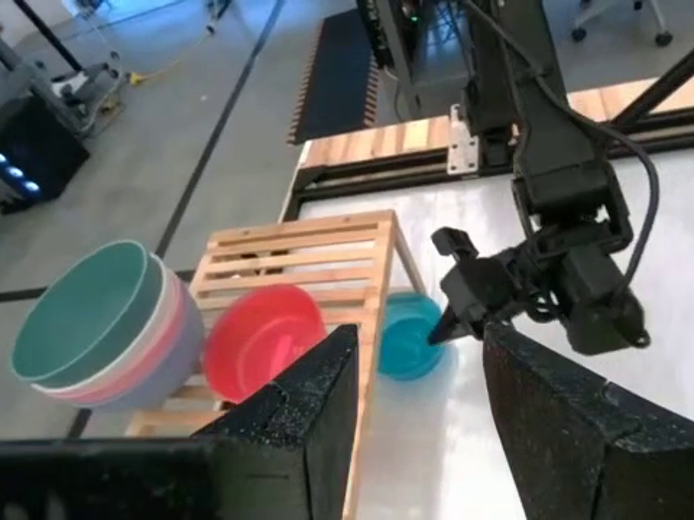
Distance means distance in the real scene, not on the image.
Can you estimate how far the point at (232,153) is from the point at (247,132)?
about 0.19 meters
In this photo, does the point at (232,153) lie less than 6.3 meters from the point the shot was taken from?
yes
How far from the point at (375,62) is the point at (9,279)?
about 2.44 meters
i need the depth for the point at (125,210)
about 2.78 meters
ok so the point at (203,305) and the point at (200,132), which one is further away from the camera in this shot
the point at (200,132)
